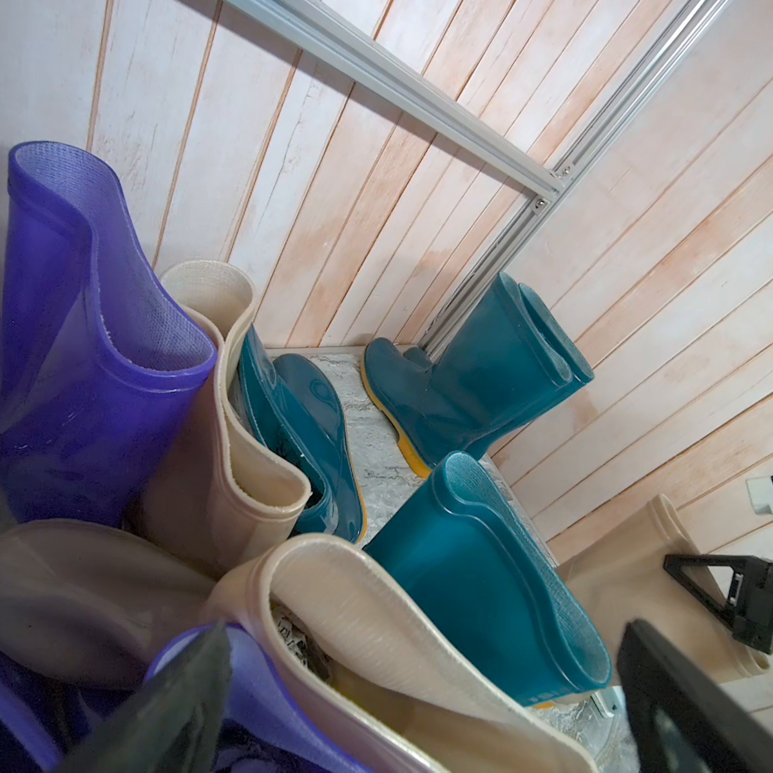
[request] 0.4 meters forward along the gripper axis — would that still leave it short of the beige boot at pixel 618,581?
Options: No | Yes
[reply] No
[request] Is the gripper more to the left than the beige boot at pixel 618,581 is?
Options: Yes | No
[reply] Yes
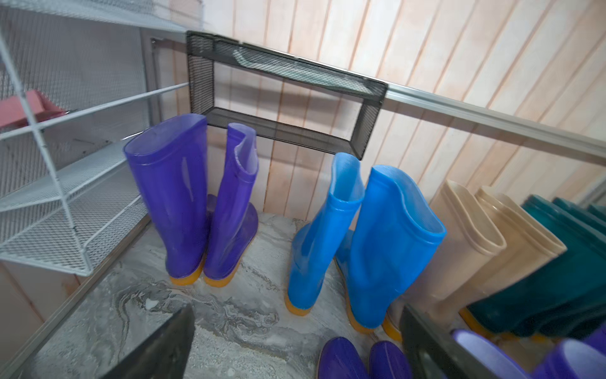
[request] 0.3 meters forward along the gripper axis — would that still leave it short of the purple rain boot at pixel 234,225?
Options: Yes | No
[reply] No
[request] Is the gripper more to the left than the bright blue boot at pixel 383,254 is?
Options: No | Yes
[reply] Yes
